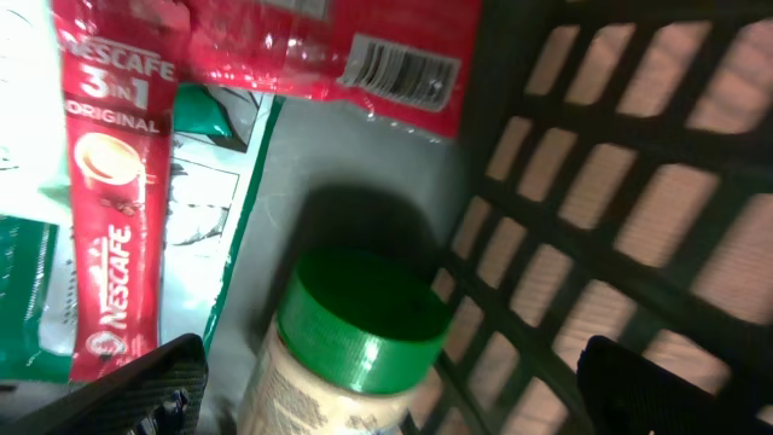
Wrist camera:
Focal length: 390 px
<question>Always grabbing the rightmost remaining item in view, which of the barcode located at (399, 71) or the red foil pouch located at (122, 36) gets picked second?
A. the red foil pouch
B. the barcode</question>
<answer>A</answer>
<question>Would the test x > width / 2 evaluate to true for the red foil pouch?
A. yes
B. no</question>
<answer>B</answer>
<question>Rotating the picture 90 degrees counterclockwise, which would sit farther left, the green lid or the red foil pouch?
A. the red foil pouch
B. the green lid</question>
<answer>A</answer>
